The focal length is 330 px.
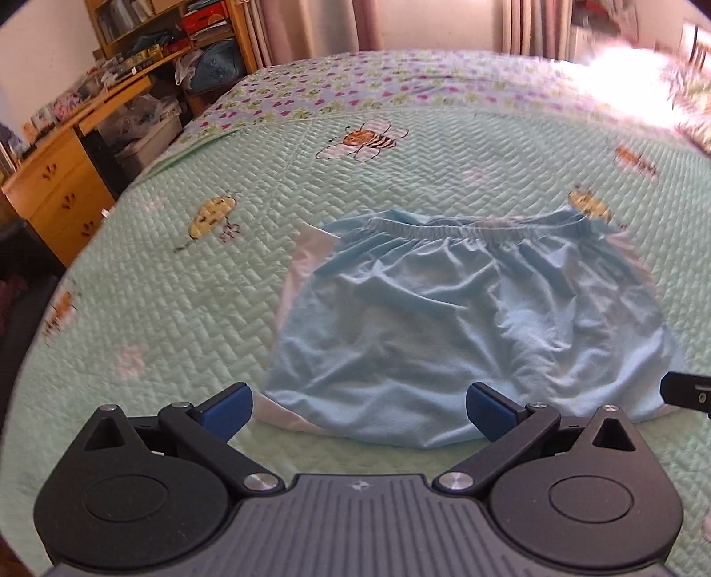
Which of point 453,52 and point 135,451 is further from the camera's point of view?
point 453,52

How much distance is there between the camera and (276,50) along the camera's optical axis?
4.926ft

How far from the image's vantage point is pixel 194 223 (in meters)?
0.432

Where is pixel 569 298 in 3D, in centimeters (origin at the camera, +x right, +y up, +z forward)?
(20.4, 0.8, 27.8)

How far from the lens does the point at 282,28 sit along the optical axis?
1.404 metres

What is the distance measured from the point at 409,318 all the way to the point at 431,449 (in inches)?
4.37

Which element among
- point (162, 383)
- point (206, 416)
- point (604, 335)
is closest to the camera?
point (206, 416)

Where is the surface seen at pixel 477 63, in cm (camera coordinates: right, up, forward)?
(37.2, 77.0, 79.3)

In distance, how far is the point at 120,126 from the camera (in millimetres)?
1270

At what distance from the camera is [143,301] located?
0.361 m

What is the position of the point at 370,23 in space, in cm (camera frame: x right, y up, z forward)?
(6.4, 168.4, 143.7)

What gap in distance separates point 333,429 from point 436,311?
13.2cm

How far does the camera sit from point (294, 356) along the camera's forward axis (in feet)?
0.941

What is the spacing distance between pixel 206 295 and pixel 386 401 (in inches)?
9.31

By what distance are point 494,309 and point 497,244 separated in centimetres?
9.1

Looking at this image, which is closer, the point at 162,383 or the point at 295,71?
the point at 162,383

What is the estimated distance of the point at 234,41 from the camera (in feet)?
4.429

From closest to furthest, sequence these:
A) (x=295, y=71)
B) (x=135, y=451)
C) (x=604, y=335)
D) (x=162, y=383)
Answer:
(x=135, y=451), (x=604, y=335), (x=162, y=383), (x=295, y=71)

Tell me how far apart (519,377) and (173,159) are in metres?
0.725

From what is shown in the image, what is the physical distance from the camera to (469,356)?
265 millimetres

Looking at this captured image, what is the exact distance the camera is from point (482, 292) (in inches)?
11.52

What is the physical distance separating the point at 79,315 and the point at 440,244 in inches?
19.77

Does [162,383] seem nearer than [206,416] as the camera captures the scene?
No
